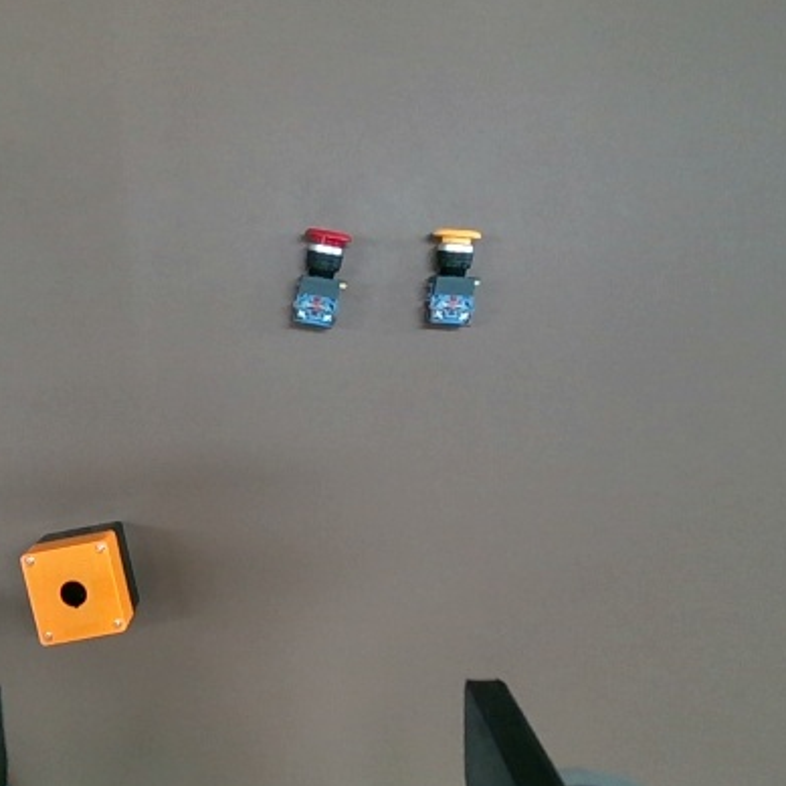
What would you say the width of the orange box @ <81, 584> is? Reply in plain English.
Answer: I'd say 8.5 cm.
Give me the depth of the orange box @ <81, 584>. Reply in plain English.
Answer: 63.7 cm or so.
